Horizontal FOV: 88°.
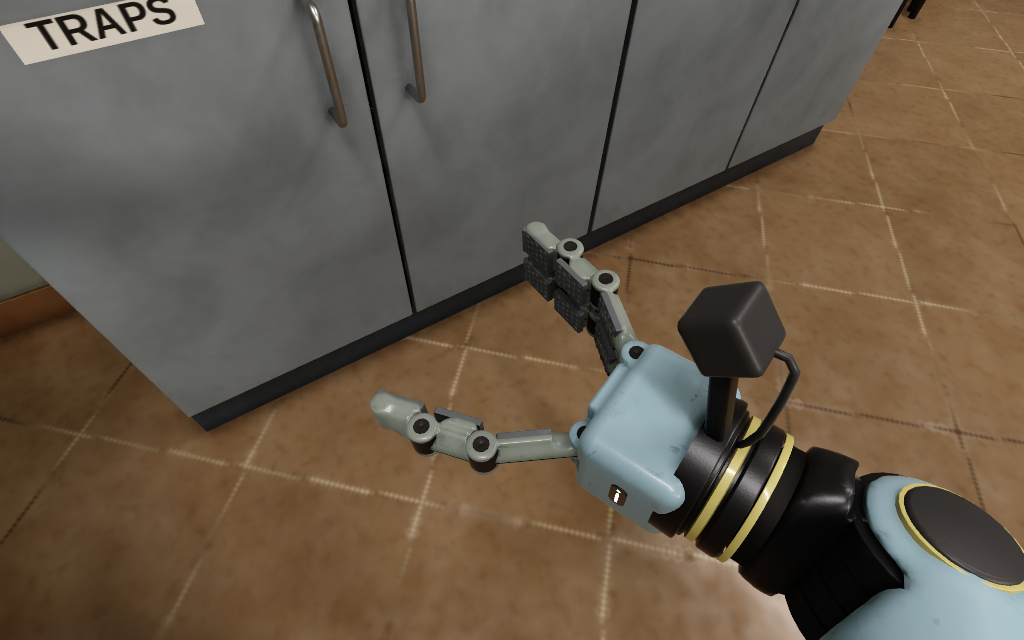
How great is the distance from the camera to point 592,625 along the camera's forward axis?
0.747 m

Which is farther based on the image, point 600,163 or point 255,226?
point 600,163

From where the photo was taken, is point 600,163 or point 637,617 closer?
point 637,617

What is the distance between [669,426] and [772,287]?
1.021 meters

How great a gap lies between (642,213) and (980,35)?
5.278 ft

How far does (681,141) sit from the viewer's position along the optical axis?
1031mm

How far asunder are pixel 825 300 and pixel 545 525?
0.749m

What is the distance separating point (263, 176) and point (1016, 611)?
0.677m

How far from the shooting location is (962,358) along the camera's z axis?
40.49 inches

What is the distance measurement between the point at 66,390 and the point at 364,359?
1.688 ft

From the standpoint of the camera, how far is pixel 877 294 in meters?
1.118

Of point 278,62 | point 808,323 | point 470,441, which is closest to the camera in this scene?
point 470,441

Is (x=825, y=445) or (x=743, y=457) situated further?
(x=825, y=445)

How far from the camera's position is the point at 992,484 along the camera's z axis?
0.882 meters

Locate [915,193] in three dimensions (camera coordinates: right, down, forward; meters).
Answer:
(0.991, -0.311, 1.313)

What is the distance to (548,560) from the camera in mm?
796

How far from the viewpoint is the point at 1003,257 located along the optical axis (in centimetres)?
119.1

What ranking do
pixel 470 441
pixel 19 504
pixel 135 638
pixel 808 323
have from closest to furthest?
pixel 470 441, pixel 135 638, pixel 19 504, pixel 808 323

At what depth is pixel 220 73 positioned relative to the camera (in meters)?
0.513

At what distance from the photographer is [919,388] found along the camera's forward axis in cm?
98.7

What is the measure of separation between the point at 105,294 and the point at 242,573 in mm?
436

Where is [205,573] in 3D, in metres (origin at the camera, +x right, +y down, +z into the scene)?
(-0.443, 0.367, 0.773)

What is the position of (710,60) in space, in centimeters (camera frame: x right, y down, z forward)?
(33.6, -44.0, 90.6)
